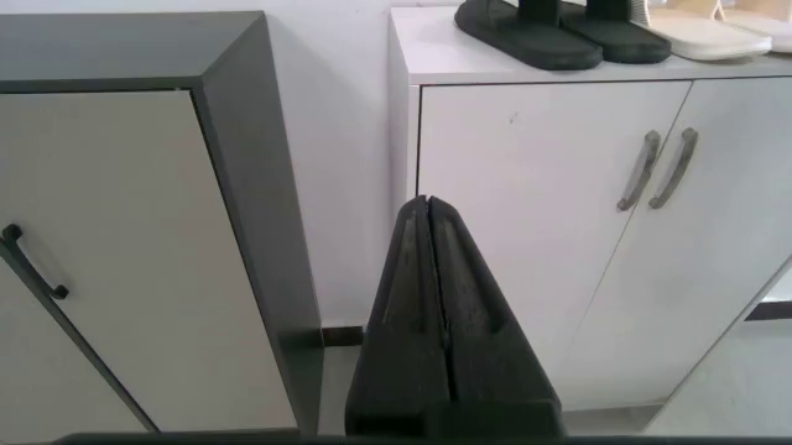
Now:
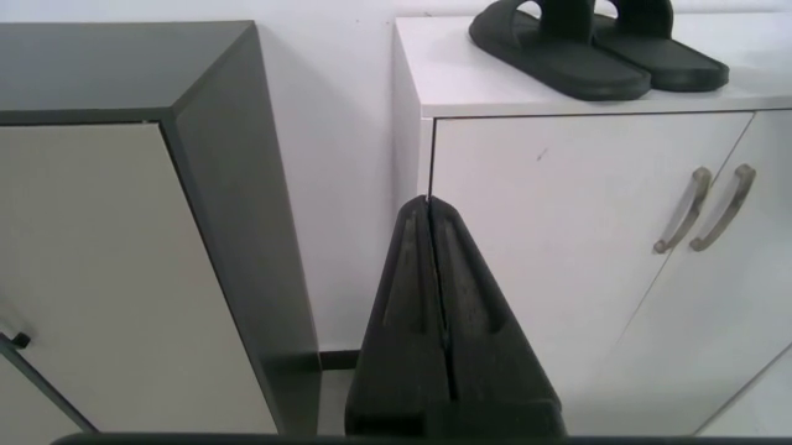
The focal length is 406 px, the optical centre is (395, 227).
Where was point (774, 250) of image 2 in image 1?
[724, 209]
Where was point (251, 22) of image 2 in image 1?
[261, 12]
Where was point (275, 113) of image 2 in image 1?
[282, 96]
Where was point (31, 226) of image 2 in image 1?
[75, 184]
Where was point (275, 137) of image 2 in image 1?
[281, 119]
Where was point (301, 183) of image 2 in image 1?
[305, 163]
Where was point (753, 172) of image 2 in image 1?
[695, 135]
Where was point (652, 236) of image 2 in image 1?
[615, 193]
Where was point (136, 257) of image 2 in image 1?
[164, 214]
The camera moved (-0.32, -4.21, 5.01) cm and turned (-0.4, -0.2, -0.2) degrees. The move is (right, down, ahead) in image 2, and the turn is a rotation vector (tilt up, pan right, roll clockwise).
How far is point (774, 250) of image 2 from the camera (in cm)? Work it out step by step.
In image 1: (724, 209)
Lens distortion: small
Without the rotation = (724, 209) rotated by (0.4, 0.2, 0.2) degrees = (727, 207)
Parallax in x = 727 - 774 = -47 px
Pixels from centre = 727 - 395 = 332 px
Depth = (focal length × move right - pixels from centre × move ahead) / parallax = (406 × (-0.32) - 332 × 5.01) / (-47) = (-129.92 - 1663.32) / (-47) = -1793.24 / (-47) = 38.2 cm
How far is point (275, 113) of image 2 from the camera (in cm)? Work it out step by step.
In image 1: (282, 96)
Lens distortion: small
Without the rotation = (282, 96) rotated by (0.4, 0.2, 0.2) degrees = (284, 93)
Parallax in y = 93 - 113 = -20 px
Pixels from centre = 93 - 227 = -134 px
Depth = (focal length × move down - pixels from centre × move ahead) / parallax = (406 × (-4.21) - (-134) × 5.01) / (-20) = (-1709.26 - (-671.34)) / (-20) = -1037.92 / (-20) = 51.9 cm
